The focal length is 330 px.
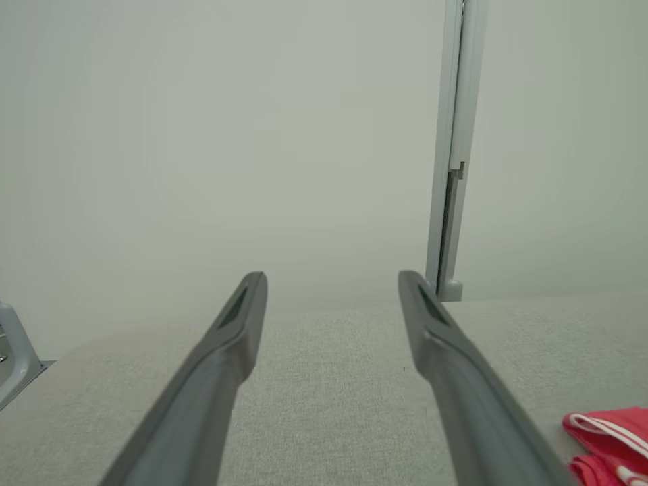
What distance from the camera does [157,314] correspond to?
792 mm

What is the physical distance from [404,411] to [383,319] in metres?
0.15

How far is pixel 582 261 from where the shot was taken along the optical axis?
2.448 ft

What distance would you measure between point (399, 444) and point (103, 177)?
28.36 inches

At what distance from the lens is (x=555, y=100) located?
2.045 ft

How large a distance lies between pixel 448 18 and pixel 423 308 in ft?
2.22

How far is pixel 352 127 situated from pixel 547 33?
0.39m

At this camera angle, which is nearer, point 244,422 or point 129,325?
point 244,422

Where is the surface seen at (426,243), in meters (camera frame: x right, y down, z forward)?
(0.233, 0.001, 0.736)

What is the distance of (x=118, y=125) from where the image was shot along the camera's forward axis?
2.105 ft

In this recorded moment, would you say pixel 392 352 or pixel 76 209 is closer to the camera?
pixel 392 352

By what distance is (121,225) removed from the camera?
713mm

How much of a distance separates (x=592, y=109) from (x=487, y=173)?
235mm

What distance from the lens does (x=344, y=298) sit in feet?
2.57

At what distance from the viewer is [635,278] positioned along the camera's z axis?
0.76 m

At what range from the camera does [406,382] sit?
29.1 cm

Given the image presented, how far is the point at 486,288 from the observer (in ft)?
2.54

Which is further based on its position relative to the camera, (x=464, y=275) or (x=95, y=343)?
(x=464, y=275)

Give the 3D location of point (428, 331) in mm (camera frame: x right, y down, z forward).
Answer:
(26, 22, 79)

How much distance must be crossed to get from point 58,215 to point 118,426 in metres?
0.61

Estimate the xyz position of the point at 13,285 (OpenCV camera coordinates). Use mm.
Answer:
(-710, 96, 759)

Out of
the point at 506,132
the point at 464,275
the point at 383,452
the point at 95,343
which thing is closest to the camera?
the point at 383,452

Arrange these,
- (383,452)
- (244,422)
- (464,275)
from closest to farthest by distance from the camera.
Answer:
(383,452) → (244,422) → (464,275)
